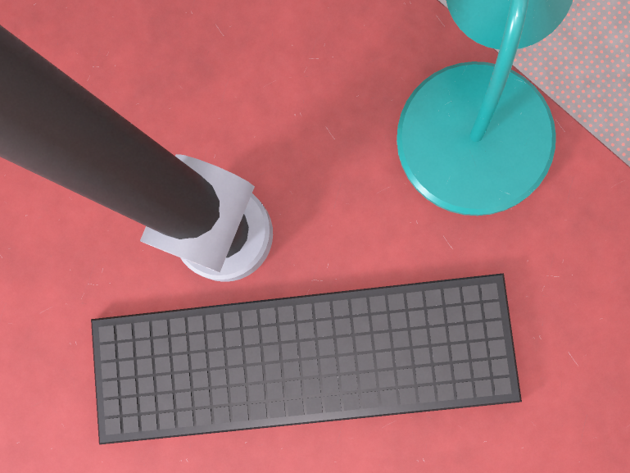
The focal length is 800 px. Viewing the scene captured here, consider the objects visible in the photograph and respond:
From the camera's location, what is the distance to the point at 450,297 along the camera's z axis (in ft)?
2.657

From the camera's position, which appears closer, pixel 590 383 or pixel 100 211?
pixel 590 383

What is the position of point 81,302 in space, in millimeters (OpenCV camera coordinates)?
(-252, 71, 857)

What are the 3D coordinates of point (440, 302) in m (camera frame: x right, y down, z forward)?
(0.128, 0.068, 0.810)

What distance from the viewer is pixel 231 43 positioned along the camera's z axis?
2.896 ft

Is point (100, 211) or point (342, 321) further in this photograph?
point (100, 211)

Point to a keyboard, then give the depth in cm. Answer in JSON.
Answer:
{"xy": [305, 360], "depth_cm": 81.6}

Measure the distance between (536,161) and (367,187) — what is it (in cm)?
17.6

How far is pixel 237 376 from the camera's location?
2.677ft

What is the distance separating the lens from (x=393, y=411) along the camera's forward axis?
802 millimetres

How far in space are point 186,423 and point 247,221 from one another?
0.216 metres

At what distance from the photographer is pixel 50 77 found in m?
0.418

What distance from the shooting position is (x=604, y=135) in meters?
1.524

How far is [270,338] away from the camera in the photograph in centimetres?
81.8

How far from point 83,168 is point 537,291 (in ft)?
1.685

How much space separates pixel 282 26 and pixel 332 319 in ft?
1.076

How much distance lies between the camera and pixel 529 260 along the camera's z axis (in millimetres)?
825
